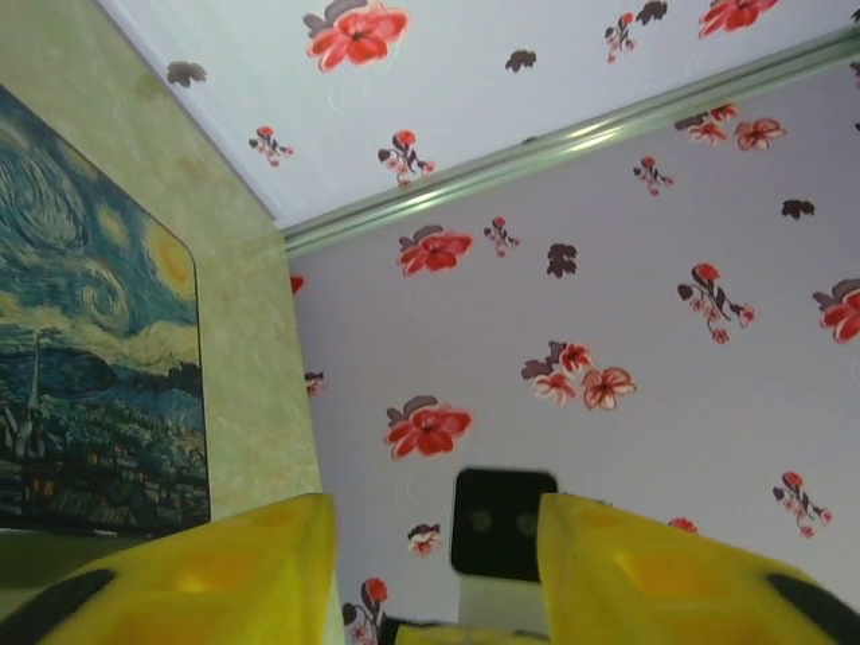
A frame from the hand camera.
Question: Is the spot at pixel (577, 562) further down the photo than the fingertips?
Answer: Yes.

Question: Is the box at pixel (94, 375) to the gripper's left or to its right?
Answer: To line up with the box at pixel (94, 375), the gripper must shift left.

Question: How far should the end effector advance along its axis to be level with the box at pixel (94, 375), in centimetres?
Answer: The along-axis distance from the fingertips to the box at pixel (94, 375) works out to 10.5 centimetres.

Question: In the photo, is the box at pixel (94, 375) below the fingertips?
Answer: No.

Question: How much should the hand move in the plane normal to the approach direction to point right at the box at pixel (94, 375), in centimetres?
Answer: The alignment correction needed for the box at pixel (94, 375) in the gripper's own frame is 14.0 centimetres to the left and 5.1 centimetres down.

